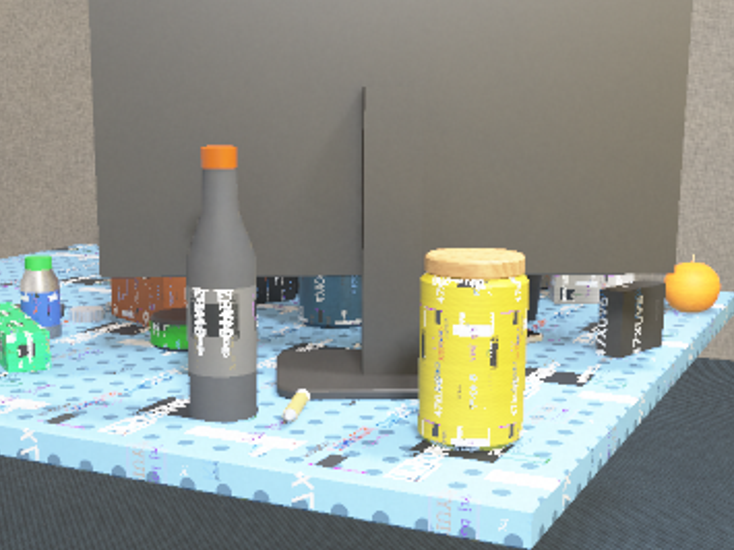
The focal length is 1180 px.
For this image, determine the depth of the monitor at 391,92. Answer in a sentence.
It's about 108.9 centimeters away.
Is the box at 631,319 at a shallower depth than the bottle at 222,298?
Nope
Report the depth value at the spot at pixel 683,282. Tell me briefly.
Maybe 148.0 centimeters.
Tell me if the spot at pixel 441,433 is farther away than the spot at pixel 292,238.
Nope
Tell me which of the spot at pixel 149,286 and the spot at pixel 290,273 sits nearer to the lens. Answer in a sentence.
It's the spot at pixel 290,273.
